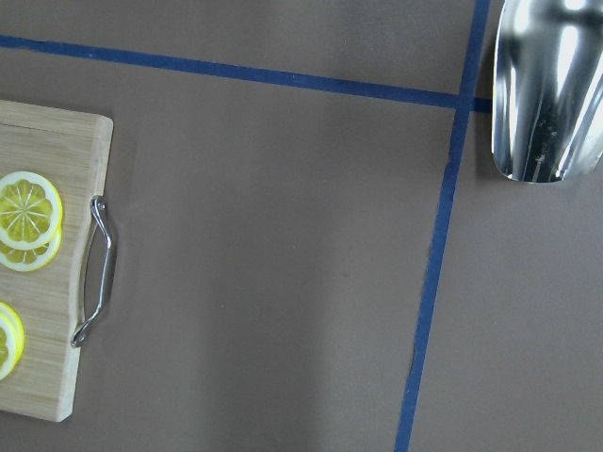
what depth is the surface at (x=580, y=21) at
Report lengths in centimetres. 28.2 centimetres
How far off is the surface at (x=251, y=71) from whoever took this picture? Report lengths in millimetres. 330 millimetres
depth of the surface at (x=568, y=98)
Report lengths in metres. 0.289 metres
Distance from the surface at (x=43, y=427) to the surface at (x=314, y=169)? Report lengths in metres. 0.305 metres
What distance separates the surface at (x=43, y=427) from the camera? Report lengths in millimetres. 356 millimetres
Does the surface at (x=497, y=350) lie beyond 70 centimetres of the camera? no
